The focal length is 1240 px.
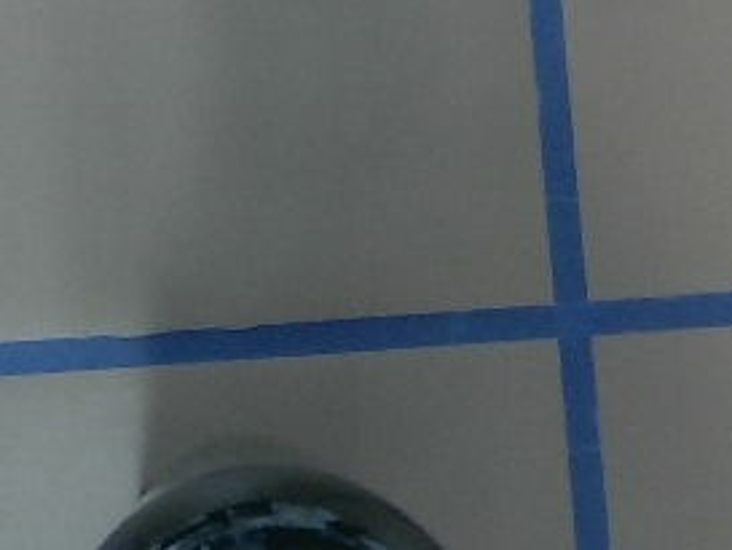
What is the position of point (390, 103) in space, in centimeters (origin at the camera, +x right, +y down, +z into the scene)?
(0.7, -5.1, 36.8)

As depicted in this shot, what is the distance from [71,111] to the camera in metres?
0.354

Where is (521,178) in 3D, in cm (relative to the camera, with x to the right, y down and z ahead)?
(4.5, -2.8, 37.3)

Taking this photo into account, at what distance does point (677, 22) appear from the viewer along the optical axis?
15.01 inches

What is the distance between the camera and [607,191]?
0.376 meters

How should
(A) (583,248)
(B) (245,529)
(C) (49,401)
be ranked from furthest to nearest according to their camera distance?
1. (A) (583,248)
2. (C) (49,401)
3. (B) (245,529)

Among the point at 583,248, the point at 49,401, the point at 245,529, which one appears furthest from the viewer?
the point at 583,248

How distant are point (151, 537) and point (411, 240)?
18.8 centimetres

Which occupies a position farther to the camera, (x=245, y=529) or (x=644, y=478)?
(x=644, y=478)

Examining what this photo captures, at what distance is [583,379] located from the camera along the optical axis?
0.373 metres

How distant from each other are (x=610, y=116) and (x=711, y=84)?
3.2cm

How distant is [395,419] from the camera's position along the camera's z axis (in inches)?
14.35

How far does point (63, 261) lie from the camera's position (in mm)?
352

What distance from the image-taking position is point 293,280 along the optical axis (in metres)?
0.362

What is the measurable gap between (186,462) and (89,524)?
0.033 meters

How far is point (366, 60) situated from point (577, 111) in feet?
0.210

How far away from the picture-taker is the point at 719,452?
1.241 ft

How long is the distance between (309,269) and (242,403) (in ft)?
0.142

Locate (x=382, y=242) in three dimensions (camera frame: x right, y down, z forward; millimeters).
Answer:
(4, -9, 366)

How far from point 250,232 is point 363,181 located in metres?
0.036

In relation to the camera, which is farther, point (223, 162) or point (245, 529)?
point (223, 162)

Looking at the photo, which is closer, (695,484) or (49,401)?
(49,401)

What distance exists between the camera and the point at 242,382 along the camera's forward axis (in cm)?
35.8
